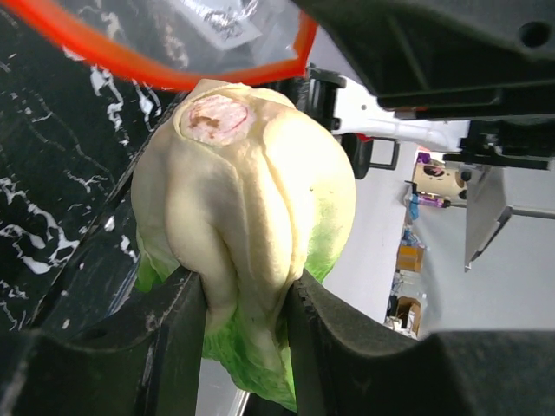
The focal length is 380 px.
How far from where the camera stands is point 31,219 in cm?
26.4

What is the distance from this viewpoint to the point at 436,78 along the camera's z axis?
0.161 m

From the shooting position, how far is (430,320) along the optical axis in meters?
2.412

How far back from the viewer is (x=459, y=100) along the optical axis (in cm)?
16.4

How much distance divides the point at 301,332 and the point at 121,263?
31.3 centimetres

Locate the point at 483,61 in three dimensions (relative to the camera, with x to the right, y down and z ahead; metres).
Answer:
(0.080, -0.057, 0.151)

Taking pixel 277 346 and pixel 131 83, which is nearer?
pixel 277 346

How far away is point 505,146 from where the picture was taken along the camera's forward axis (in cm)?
27.2

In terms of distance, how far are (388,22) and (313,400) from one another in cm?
12.2

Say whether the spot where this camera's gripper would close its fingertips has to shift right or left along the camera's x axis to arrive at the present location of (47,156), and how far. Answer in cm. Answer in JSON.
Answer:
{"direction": "left", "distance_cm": 16.0}

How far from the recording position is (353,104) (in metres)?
0.431

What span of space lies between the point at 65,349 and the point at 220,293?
7.7 centimetres

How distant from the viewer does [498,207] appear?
738 mm

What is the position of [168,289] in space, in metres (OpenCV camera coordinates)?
(-0.030, 0.022, 0.099)

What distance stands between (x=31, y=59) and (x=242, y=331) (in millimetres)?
247

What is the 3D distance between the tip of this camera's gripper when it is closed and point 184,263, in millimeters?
40

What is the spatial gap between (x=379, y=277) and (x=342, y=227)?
241.7 cm

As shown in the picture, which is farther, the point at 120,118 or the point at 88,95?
the point at 120,118

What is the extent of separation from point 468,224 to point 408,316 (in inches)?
60.92

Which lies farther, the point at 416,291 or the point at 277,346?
the point at 416,291

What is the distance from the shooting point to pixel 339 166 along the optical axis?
117 mm

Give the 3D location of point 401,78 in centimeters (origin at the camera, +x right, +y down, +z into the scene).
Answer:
(5.3, -5.6, 16.7)

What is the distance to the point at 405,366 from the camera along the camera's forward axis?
40 millimetres

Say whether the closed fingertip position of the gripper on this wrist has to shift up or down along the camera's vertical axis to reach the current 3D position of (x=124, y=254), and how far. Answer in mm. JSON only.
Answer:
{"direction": "down", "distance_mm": 26}

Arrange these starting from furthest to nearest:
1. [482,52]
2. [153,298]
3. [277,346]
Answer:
[482,52]
[277,346]
[153,298]

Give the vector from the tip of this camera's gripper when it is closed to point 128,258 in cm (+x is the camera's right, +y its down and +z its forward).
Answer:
(-13.8, 3.1, 22.1)

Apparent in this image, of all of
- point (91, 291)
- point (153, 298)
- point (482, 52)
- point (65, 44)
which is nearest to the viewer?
point (153, 298)
